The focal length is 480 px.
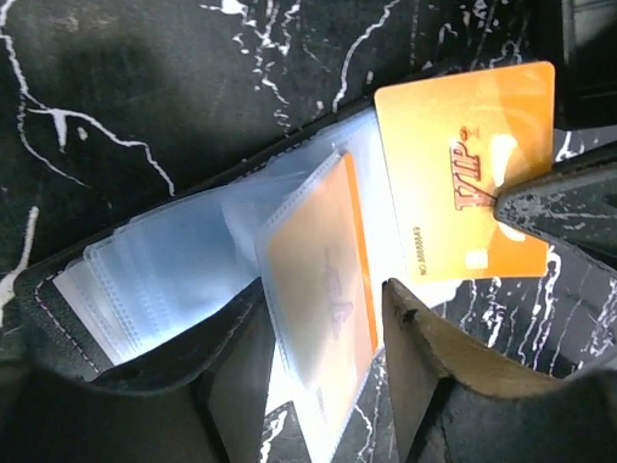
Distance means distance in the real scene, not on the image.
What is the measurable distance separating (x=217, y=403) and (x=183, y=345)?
0.068 ft

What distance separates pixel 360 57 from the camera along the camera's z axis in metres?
0.149

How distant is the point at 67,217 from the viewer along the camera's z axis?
12.3cm

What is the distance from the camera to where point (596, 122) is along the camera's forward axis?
0.165 m

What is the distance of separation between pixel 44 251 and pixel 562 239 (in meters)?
0.157

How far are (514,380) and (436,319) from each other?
0.036 metres

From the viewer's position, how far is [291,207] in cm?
12.9

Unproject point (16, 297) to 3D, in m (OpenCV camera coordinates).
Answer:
(-0.075, 0.017, 0.125)

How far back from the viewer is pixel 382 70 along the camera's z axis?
0.155 meters

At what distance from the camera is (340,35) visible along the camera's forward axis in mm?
142

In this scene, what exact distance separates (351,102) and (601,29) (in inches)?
3.31

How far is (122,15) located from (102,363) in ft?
0.323

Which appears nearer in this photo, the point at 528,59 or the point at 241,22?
the point at 241,22

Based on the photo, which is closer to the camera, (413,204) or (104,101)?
(104,101)

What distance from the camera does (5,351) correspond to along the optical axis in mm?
130

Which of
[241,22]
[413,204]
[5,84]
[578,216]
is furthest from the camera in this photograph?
[413,204]

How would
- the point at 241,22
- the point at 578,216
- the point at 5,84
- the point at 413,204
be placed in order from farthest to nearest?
the point at 413,204
the point at 578,216
the point at 241,22
the point at 5,84

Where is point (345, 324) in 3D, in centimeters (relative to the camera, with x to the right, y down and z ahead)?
(1.3, 3.2, 16.2)

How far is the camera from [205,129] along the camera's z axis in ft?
0.435

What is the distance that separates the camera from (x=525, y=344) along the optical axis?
11.92 inches

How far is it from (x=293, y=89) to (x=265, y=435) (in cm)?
14.2

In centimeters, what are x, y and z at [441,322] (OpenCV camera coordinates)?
(2.9, 2.0, 10.4)

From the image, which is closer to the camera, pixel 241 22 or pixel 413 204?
pixel 241 22
